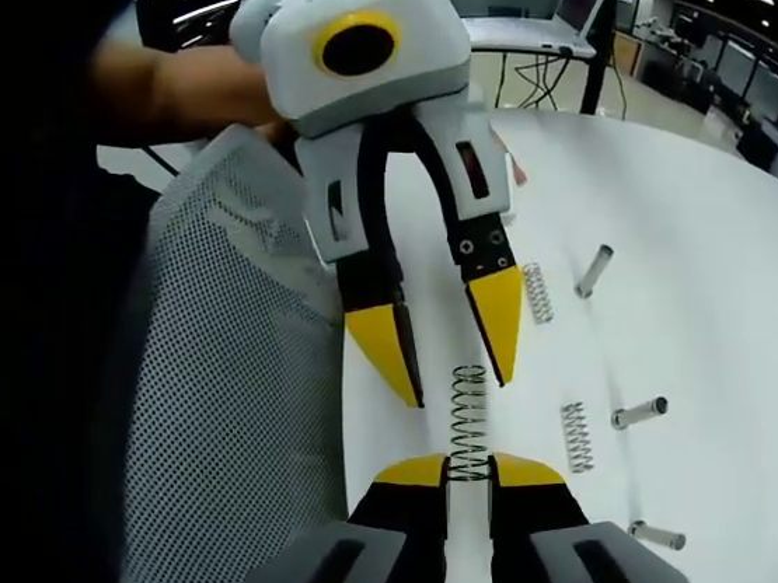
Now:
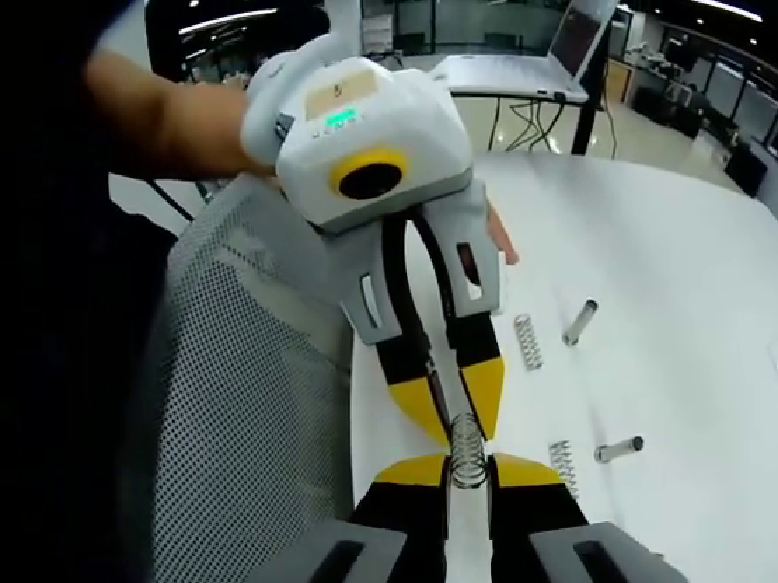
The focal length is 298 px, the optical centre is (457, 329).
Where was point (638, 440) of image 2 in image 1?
[662, 401]
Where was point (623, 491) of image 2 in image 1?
[640, 461]
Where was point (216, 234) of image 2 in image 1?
[201, 186]
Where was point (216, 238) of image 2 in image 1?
[201, 190]
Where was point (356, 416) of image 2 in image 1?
[350, 376]
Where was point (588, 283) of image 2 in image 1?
[600, 236]
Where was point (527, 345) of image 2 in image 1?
[536, 296]
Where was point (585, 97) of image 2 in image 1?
[592, 52]
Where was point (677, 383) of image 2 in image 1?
[696, 346]
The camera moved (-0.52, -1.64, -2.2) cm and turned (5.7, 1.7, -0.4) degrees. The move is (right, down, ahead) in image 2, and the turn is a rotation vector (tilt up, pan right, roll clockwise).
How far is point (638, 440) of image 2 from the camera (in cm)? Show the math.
Same point in image 1: (662, 401)
Lens distortion: too large to triangulate
Depth by eye ≈ 17.0 cm
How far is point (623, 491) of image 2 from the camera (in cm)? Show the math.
Same point in image 1: (640, 461)
Lens distortion: too large to triangulate
Depth by eye ≈ 20.0 cm
